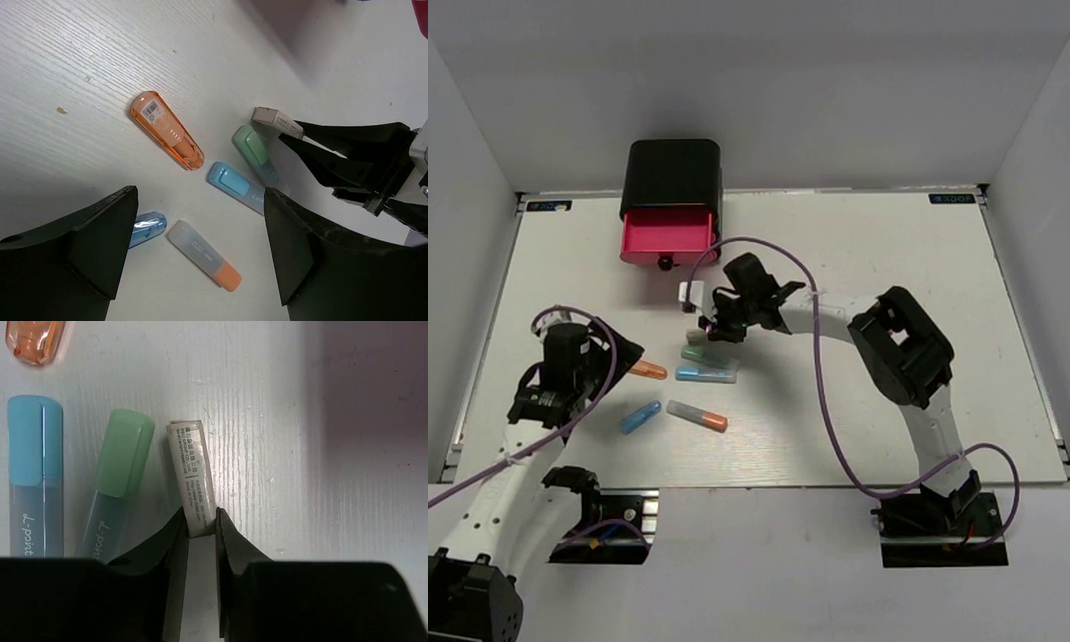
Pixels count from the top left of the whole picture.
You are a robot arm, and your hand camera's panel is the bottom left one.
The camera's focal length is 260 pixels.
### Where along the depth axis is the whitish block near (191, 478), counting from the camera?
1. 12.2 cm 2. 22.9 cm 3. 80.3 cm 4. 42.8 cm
1

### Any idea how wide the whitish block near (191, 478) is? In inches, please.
0.6 in.

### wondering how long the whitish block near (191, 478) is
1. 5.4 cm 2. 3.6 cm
1

